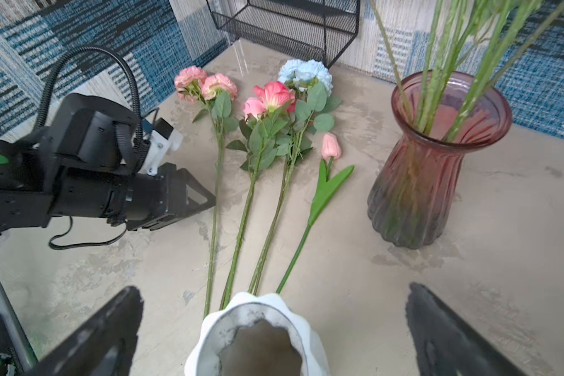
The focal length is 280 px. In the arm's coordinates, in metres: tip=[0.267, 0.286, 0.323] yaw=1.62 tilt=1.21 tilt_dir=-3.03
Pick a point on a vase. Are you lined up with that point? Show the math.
Vase: at (410, 198)
Spot straight below the gripper: (295, 349)
Gap right in the image ≈ 0.132 m
Gap up in the image ≈ 0.159 m
Image right, in the arm's axes = (cos(yaw), sin(yaw)) = (cos(1.62), sin(1.62)) = (-0.049, 0.999)
Image up, in the arm's axes = (-sin(yaw), cos(yaw)) = (-0.999, -0.049)
Move = gap right × image right + gap up × image up = 0.132 × (-0.049, 0.999) + 0.159 × (-0.999, -0.049) = (-0.165, 0.124) m
Goal = tip + move = (0.267, 0.286) + (-0.165, 0.124) = (0.102, 0.410) m
Distance to move = √((-0.165)² + 0.124²) = 0.206 m
Lined up (within 0.02 m)? 0.206 ≥ 0.02, so no
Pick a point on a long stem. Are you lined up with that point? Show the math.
Long stem: at (291, 266)
Spot straight below the gripper: (295, 349)
Gap right in the image ≈ -0.022 m
Gap up in the image ≈ 0.131 m
Image right, in the arm's axes = (cos(yaw), sin(yaw)) = (cos(1.62), sin(1.62)) = (-0.049, 0.999)
Image up, in the arm's axes = (-sin(yaw), cos(yaw)) = (-0.999, -0.049)
Move = gap right × image right + gap up × image up = -0.022 × (-0.049, 0.999) + 0.131 × (-0.999, -0.049) = (-0.130, -0.028) m
Goal = tip + move = (0.267, 0.286) + (-0.130, -0.028) = (0.137, 0.258) m
Distance to move = √((-0.130)² + (-0.028)²) = 0.133 m
Lined up (within 0.02 m)? 0.133 ≥ 0.02, so no
